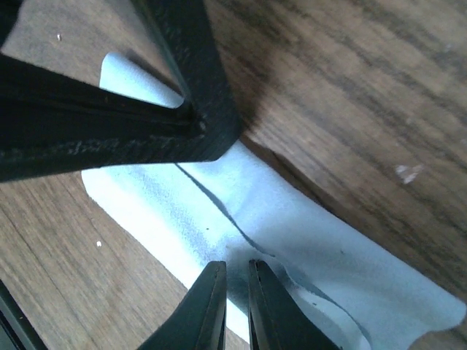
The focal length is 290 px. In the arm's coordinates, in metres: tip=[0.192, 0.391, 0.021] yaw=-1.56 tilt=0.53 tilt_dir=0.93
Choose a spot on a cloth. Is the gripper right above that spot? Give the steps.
Cloth: at (228, 209)
Going straight down, the gripper lands at: (240, 273)
Error right in the image ≈ -0.005 m
Error up in the image ≈ 0.023 m
Image right, in the arm's axes = (cos(yaw), sin(yaw)) = (cos(-1.56), sin(-1.56)) = (0.011, -1.000)
Image up, in the arm's axes = (-sin(yaw), cos(yaw)) = (1.000, 0.011)
Move = error right × image right + error up × image up = -0.005 × (0.011, -1.000) + 0.023 × (1.000, 0.011) = (0.023, 0.005) m
New position = tip + move = (0.192, 0.391) + (0.023, 0.005) = (0.215, 0.396) m
Length of the move = √(0.023² + 0.005²) = 0.024 m
Lined up (within 0.02 m)? 0.024 ≥ 0.02, so no
